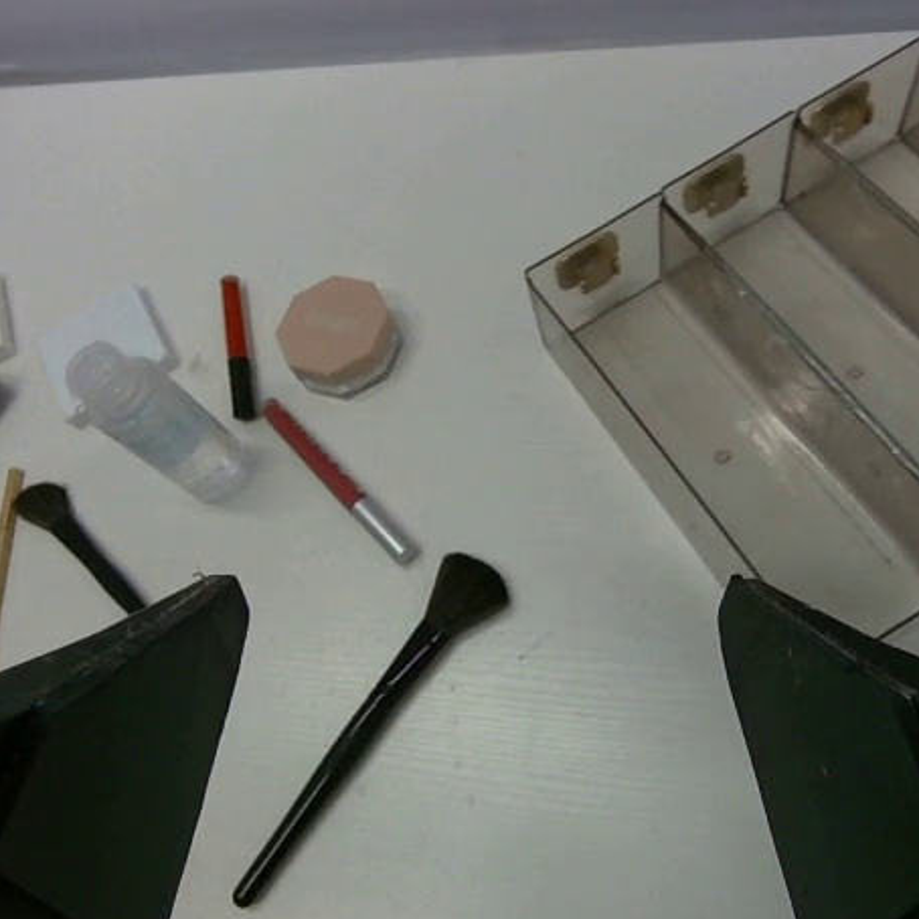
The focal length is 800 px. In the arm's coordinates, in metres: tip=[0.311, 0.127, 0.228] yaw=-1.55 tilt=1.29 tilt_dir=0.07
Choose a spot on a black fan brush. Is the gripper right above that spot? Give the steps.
Black fan brush: at (468, 596)
Spot straight below the gripper: (588, 741)
Gap right in the picture ~ -0.053 m
Gap up in the picture ~ 0.067 m
Picture right, in the arm's axes = (cos(yaw), sin(yaw)) = (cos(-1.55), sin(-1.55)) = (0.021, -1.000)
Picture up, in the arm's axes = (-sin(yaw), cos(yaw)) = (1.000, 0.021)
Move = gap right * picture right + gap up * picture up = -0.053 * (0.021, -1.000) + 0.067 * (1.000, 0.021) = (0.066, 0.054) m
Goal = tip + move = (0.311, 0.127) + (0.066, 0.054) = (0.377, 0.181) m
Distance to move = sqrt(0.066**2 + 0.054**2) = 0.085 m
Lined up (within 0.02 m)? 0.085 >= 0.02, so no
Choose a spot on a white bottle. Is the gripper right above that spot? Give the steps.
White bottle: at (134, 403)
Spot straight below the gripper: (588, 741)
Gap right in the picture ~ -0.189 m
Gap up in the picture ~ 0.141 m
Picture right, in the arm's axes = (cos(yaw), sin(yaw)) = (cos(-1.55), sin(-1.55)) = (0.021, -1.000)
Picture up, in the arm's axes = (-sin(yaw), cos(yaw)) = (1.000, 0.021)
Move = gap right * picture right + gap up * picture up = -0.189 * (0.021, -1.000) + 0.141 * (1.000, 0.021) = (0.137, 0.192) m
Goal = tip + move = (0.311, 0.127) + (0.137, 0.192) = (0.448, 0.319) m
Distance to move = sqrt(0.137**2 + 0.192**2) = 0.236 m
Lined up (within 0.02 m)? 0.236 >= 0.02, so no
